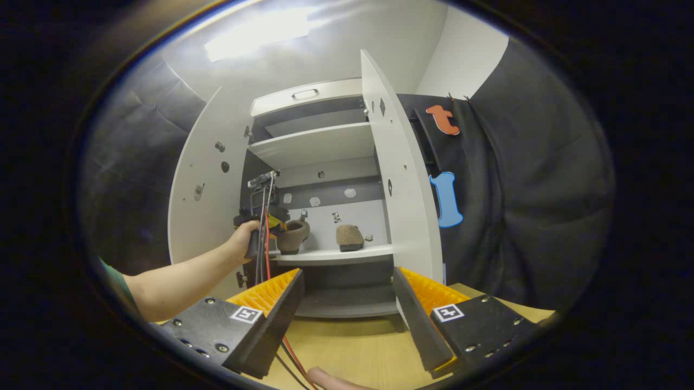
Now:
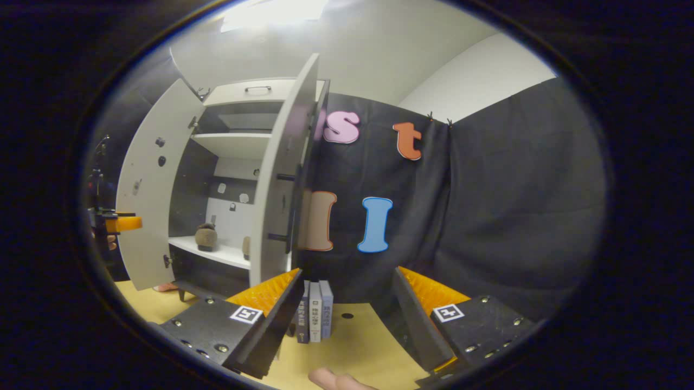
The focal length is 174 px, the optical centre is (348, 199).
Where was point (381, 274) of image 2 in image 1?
[467, 244]
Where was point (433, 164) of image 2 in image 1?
[472, 135]
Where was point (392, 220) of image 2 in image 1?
[459, 191]
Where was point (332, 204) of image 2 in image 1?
hidden
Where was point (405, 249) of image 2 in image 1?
[479, 216]
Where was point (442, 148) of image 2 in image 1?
[472, 120]
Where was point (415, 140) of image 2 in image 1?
[449, 118]
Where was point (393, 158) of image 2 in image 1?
[438, 138]
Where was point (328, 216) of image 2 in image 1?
hidden
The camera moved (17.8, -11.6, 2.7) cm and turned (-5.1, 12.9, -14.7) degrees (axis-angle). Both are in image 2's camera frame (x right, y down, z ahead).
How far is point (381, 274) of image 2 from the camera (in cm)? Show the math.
Same point in image 1: (467, 244)
Lens distortion: too large to triangulate
Depth ~ 83.8 cm
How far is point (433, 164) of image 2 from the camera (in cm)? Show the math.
Same point in image 1: (472, 135)
Lens distortion: too large to triangulate
Depth ~ 94.2 cm
